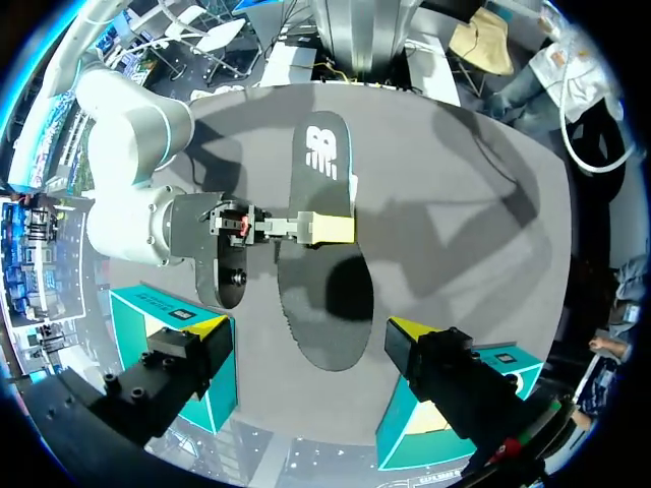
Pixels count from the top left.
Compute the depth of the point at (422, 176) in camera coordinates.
0.414 m.
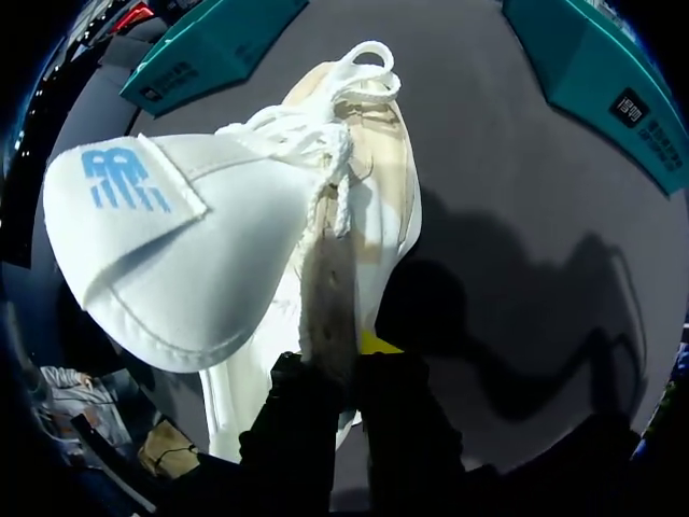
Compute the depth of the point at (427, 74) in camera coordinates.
0.184 m.
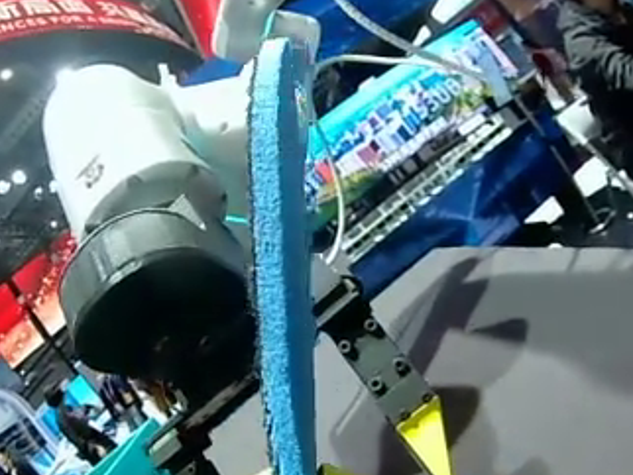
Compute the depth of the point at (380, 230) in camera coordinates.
2.431 m.
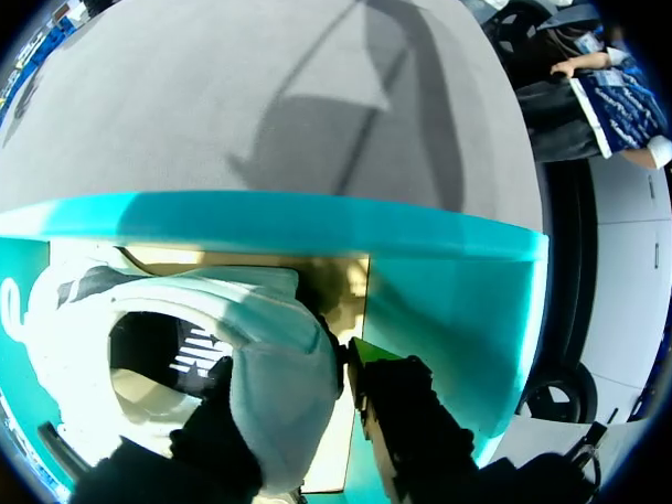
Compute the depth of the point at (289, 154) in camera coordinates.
0.169 m.
